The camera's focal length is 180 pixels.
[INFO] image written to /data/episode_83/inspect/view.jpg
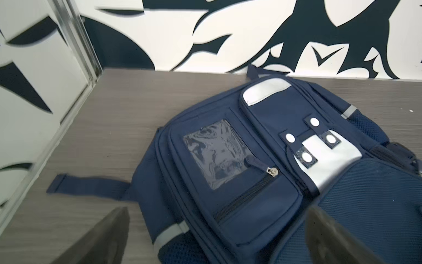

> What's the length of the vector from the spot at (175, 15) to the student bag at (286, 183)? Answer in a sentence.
The distance is about 15.8 in.
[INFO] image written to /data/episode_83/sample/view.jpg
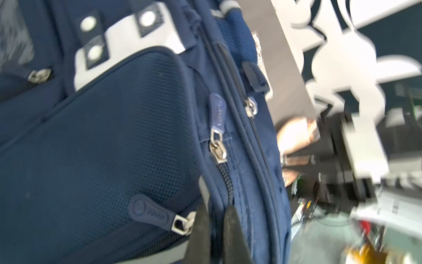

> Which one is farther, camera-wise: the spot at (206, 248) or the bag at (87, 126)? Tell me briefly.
The bag at (87, 126).
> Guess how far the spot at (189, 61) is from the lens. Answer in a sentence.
I'd estimate 4.8 in.
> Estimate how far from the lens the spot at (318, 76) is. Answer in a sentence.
Its depth is about 25.4 in.
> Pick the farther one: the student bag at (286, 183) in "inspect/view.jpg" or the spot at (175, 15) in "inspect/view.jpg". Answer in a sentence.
That's the spot at (175, 15) in "inspect/view.jpg".
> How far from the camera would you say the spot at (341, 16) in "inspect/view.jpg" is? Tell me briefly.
16.2 in from the camera.
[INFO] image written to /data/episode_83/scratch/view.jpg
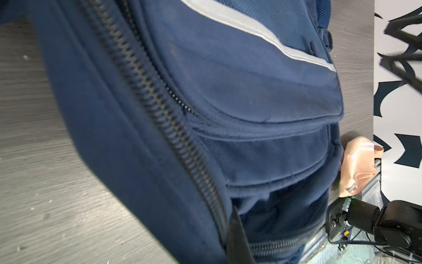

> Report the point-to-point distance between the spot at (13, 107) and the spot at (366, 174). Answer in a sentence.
That's roughly 25.8 in.
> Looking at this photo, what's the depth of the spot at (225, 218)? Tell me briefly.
3.0 in, roughly.
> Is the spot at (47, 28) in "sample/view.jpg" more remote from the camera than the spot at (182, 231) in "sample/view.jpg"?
yes
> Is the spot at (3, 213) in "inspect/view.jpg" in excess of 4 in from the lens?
yes
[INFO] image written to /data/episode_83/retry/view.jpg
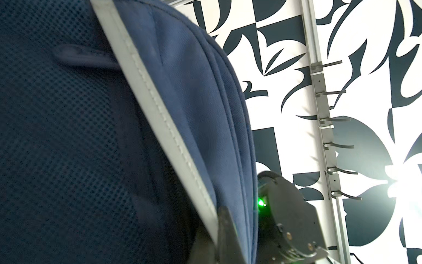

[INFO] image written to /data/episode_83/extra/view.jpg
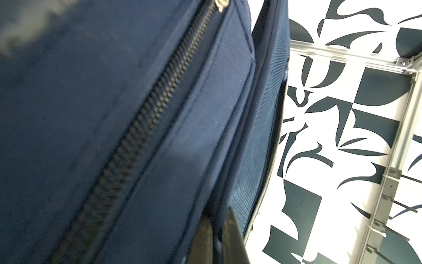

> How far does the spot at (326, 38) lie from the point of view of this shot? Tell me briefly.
Roughly 24.2 in from the viewpoint.
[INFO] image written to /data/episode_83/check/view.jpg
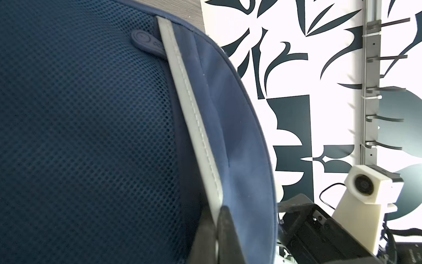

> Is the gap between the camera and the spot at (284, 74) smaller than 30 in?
yes
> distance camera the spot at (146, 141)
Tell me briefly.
3.7 in or so.
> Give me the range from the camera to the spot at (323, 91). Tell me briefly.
Depth: 22.0 in.
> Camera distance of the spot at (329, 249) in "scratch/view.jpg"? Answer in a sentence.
I'd estimate 18.0 in.
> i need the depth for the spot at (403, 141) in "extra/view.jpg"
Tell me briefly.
Around 22.3 in.
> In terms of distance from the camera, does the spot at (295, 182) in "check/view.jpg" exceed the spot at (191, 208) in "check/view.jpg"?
yes
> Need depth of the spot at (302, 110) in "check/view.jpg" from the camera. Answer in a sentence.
It's about 23.6 in away.
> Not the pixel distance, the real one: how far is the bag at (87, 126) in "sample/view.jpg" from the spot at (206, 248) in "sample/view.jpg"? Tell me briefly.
Roughly 4.5 in in a straight line.
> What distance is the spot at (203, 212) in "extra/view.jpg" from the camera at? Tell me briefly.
3.5 in.
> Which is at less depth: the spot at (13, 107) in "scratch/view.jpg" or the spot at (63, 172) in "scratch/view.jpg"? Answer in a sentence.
That would be the spot at (13, 107) in "scratch/view.jpg".
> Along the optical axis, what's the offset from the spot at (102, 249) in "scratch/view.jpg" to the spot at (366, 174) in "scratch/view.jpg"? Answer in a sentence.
My estimate is 11.7 in.
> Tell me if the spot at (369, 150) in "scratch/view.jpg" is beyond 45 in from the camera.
no
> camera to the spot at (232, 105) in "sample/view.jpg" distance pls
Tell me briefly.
4.6 in or so.
